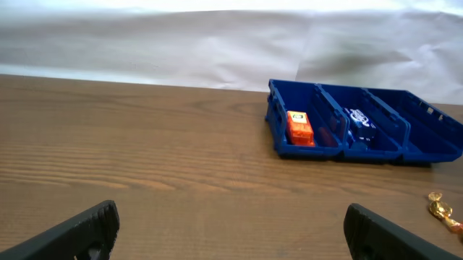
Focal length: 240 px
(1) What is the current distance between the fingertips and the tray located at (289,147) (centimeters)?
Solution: 29.5 cm
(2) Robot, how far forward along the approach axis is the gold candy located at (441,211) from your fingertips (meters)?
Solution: 0.177 m
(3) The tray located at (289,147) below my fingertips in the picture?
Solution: no
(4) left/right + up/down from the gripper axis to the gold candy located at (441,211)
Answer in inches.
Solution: right by 10.9 in, down by 6.4 in
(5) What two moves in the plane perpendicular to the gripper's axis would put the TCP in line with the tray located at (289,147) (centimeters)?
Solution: right by 8.4 cm, down by 11.7 cm
